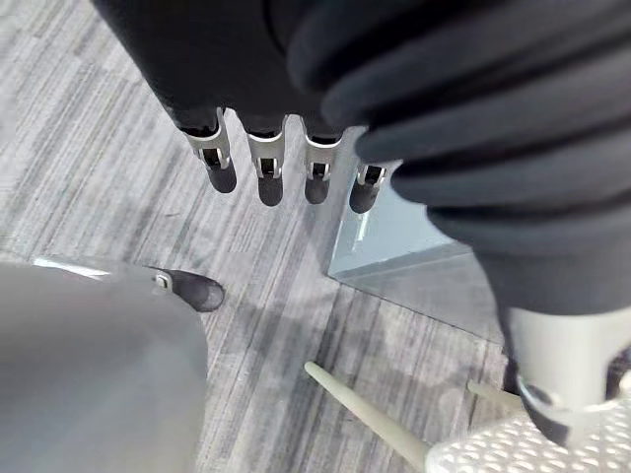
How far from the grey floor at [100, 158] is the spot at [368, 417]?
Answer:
Looks like 0.617 m.
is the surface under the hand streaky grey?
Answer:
Yes, it's grey with a streaky, wood-like pattern.
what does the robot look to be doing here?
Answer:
The robot hand is held open over a grey surface with a few items on it, but the exact task isn't clear.
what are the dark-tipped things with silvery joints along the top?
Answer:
They're the fingers of a robotic hand.
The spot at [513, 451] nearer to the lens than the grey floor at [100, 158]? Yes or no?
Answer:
yes
